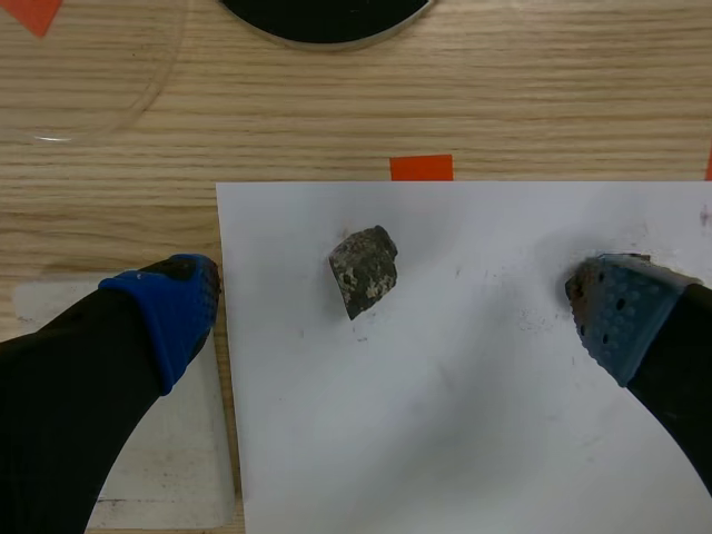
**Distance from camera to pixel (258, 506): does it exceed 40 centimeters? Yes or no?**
No.

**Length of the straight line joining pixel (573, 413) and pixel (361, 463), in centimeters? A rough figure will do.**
Looks like 8 centimeters.

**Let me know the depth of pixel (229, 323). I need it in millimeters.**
Roughly 159 millimeters from the viewpoint.

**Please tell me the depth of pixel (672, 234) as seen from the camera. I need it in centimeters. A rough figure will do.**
Around 15 centimeters.

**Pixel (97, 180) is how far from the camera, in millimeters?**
Roughly 146 millimeters.

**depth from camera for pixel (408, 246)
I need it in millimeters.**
Estimated at 150 millimeters.

